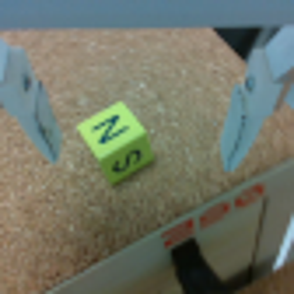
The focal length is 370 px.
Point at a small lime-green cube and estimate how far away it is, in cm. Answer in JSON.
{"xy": [120, 145], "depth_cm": 22.3}
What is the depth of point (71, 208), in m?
0.24
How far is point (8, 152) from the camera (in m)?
0.28
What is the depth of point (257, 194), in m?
0.25
